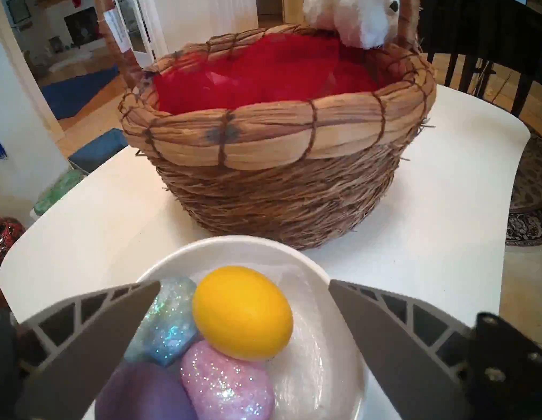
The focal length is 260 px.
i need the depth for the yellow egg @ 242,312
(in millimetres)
106 millimetres
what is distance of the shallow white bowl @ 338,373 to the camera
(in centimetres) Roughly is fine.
13 centimetres
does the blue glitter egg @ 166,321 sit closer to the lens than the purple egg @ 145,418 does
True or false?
False
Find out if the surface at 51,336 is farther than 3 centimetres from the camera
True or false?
True
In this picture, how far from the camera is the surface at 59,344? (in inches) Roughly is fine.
2 inches
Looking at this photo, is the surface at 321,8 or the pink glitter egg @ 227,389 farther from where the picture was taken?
The surface at 321,8
